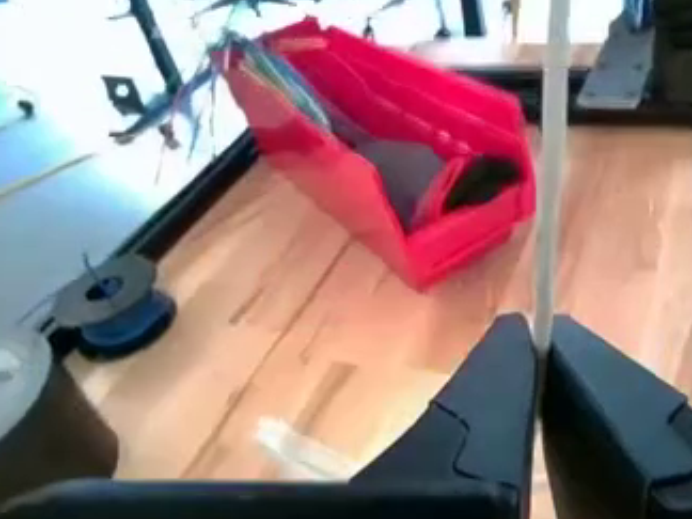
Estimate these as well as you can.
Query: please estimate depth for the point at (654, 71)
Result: 0.526 m
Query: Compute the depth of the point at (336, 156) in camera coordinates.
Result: 0.433 m
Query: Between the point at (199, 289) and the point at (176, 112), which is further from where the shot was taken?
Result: The point at (176, 112)
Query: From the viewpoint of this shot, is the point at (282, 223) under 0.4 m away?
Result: No
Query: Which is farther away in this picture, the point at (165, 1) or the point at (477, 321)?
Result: The point at (165, 1)
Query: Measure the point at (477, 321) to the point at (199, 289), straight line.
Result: 0.209 m
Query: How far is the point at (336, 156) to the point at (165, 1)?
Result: 2.989 m
